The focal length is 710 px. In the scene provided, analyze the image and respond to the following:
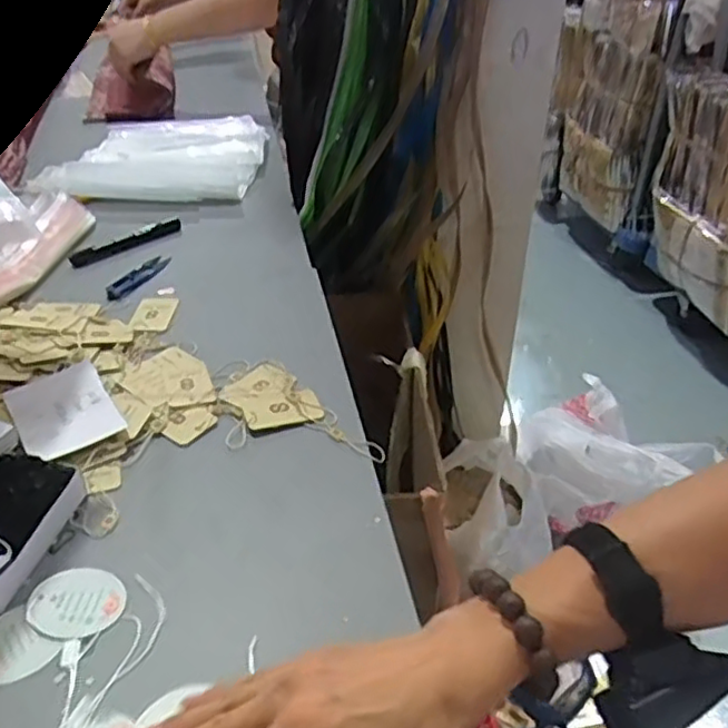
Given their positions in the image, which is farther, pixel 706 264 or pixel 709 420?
pixel 709 420

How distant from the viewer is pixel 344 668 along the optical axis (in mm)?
352

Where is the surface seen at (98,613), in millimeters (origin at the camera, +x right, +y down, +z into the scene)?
(-165, 155, 440)

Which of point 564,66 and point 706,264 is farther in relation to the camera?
point 564,66

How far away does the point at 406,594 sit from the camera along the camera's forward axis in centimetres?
45.4

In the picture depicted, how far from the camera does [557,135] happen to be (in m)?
2.185

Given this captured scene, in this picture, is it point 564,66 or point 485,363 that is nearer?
point 485,363

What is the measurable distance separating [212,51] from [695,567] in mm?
1597

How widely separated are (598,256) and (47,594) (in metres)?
2.033

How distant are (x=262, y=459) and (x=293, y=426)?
0.039 m

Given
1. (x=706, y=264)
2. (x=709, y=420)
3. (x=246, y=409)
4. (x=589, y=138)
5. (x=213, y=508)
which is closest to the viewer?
(x=213, y=508)

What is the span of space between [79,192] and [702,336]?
153.0 cm

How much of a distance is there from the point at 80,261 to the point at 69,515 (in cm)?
39.3

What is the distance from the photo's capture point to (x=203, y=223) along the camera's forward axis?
0.914 m

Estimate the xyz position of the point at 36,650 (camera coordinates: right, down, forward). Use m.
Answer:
(-0.194, 0.169, 0.420)

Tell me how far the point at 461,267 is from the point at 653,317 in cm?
103.9

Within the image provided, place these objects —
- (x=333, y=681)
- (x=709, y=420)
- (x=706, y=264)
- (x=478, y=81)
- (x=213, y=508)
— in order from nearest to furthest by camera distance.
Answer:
(x=333, y=681), (x=213, y=508), (x=478, y=81), (x=706, y=264), (x=709, y=420)

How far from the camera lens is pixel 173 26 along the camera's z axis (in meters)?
1.166

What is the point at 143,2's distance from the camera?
154.9cm

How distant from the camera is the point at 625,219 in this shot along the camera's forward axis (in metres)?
1.970

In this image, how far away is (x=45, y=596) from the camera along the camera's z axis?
0.447 m

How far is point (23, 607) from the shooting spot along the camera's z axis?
44.2 cm

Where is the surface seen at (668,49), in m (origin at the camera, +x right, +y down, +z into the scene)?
(0.721, -0.745, 1.681)
